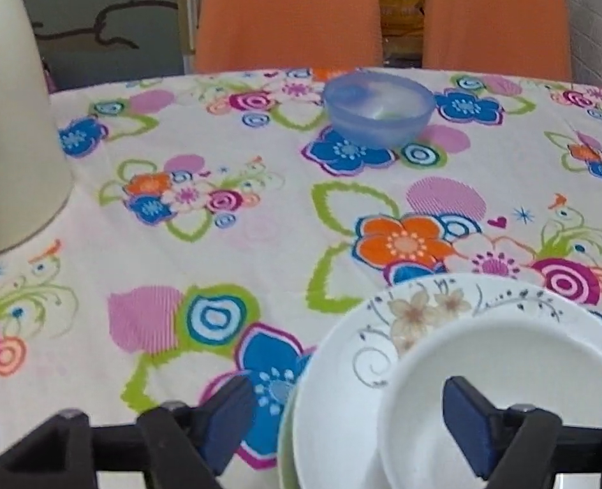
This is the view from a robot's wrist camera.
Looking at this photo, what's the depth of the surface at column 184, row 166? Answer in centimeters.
The estimated depth of the surface at column 184, row 166 from the camera is 39.4 cm.
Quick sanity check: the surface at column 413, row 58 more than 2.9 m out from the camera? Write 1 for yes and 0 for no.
0
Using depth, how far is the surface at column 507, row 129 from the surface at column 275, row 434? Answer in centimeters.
The 3D distance between the surface at column 507, row 129 and the surface at column 275, row 434 comes to 38.4 cm.
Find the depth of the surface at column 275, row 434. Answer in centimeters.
The surface at column 275, row 434 appears at a camera distance of 22.2 cm.
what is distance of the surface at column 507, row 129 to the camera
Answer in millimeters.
The surface at column 507, row 129 has a depth from the camera of 448 mm.
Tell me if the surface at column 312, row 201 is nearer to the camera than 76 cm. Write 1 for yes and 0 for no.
1
